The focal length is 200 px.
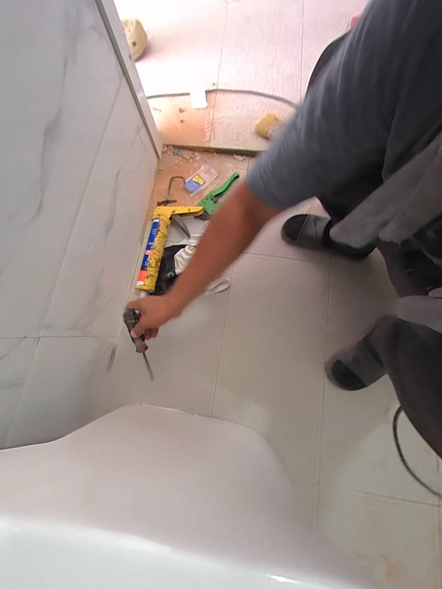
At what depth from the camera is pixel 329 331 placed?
59.2 centimetres

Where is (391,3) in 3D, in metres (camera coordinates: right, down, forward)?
(0.115, -0.197, 0.135)

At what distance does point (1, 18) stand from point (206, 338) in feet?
2.631

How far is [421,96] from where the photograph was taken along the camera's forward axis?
0.493 ft

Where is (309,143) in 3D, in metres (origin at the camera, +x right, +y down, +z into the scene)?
(0.096, -0.162, 0.214)

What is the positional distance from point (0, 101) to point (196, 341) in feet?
2.896

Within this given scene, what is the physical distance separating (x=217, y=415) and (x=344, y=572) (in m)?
0.380

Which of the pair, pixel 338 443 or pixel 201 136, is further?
pixel 201 136

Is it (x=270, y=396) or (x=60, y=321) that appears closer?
(x=60, y=321)

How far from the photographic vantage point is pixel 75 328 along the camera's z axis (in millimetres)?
427

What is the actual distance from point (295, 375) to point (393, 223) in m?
0.469

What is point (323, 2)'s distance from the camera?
851 mm

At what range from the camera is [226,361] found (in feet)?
1.892

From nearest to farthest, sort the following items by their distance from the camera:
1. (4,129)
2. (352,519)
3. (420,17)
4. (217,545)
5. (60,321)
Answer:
(420,17), (217,545), (60,321), (352,519), (4,129)

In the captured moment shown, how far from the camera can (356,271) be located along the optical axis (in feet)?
2.058

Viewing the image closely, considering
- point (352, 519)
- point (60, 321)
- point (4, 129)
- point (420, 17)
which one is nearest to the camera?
point (420, 17)

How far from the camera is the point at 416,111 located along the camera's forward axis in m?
0.158

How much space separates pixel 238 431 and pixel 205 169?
2.676 feet

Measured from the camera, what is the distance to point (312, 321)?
595 millimetres

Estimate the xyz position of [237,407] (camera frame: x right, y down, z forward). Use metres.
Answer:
(0.046, 0.312, 0.548)

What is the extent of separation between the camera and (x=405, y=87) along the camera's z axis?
150 millimetres

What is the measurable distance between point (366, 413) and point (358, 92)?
69.3 cm

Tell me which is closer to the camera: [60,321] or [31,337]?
[31,337]
